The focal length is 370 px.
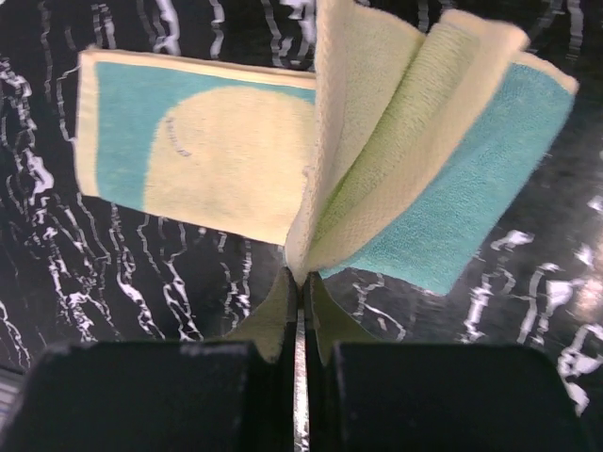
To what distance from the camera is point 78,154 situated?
287mm

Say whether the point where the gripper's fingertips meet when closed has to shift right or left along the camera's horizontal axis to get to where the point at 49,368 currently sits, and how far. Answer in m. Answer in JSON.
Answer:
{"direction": "left", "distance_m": 0.021}

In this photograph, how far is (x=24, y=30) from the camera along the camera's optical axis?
0.289 m

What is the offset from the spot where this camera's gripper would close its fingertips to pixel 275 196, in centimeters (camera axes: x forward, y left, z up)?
(11.9, 2.0, 4.4)

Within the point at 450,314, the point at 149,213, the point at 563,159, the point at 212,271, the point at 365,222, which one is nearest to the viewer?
the point at 365,222

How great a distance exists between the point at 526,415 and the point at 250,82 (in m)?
0.248

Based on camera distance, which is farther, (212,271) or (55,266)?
(55,266)

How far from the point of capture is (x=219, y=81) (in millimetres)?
249

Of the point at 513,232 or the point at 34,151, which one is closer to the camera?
the point at 513,232

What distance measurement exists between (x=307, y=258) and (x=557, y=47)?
0.596ft

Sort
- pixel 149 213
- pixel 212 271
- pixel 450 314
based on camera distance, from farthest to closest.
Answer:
pixel 212 271, pixel 149 213, pixel 450 314

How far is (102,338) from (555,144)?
0.461 m

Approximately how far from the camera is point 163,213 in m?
0.299

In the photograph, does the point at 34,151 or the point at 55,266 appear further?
the point at 55,266

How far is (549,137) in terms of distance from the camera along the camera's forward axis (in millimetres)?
207

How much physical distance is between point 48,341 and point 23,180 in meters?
0.214

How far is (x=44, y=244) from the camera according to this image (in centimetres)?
38.2

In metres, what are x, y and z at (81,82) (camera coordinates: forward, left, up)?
(0.273, 0.167, 0.111)

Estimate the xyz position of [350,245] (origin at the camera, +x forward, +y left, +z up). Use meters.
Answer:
(0.152, -0.019, -0.006)

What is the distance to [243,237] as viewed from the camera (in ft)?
0.995

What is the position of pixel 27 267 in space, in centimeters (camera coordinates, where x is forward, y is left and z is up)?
(40.5, 30.8, -4.2)

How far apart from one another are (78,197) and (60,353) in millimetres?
363

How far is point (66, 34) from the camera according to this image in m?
0.279

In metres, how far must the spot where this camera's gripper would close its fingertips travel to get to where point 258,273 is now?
0.169

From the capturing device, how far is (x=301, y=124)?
0.805 feet

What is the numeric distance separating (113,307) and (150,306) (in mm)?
51

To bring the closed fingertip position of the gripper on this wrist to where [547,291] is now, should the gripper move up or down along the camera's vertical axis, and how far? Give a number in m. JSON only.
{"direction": "down", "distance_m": 0.022}
